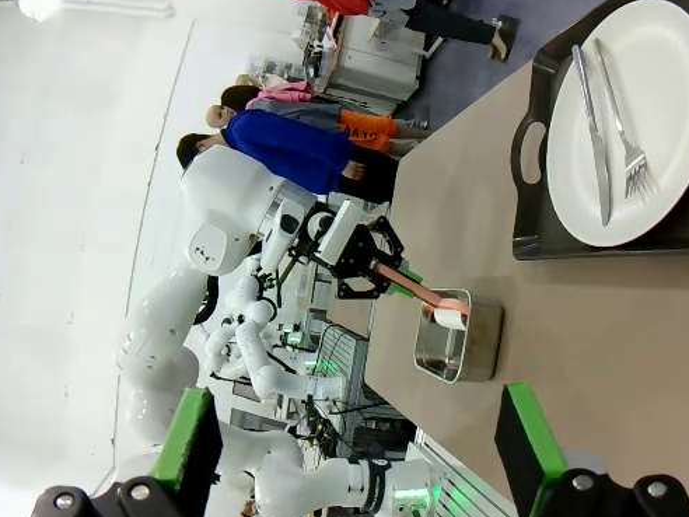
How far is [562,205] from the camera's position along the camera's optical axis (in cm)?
52.3

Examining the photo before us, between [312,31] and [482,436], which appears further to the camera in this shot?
[312,31]

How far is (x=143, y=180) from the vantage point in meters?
4.56

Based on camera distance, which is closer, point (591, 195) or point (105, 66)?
point (591, 195)

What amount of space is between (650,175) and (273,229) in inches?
17.20

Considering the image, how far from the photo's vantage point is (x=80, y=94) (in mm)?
4398

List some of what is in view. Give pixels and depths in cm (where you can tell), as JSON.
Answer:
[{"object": "pan", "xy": [458, 339]}, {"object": "plate", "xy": [661, 101], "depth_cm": 38.7}]

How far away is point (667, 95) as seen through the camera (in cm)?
37.8

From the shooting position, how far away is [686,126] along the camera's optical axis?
0.35 m

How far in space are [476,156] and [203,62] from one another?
453.0 centimetres

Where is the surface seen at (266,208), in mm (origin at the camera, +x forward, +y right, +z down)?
(657, -102, -66)

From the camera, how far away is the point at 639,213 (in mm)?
402

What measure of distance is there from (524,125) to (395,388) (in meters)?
0.61

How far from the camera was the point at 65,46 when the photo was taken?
4331 millimetres

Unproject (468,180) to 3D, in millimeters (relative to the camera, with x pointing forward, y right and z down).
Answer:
(846, 211, -134)

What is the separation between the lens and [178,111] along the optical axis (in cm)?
463.1

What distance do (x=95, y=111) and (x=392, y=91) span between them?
2.86m

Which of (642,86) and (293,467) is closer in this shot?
(642,86)
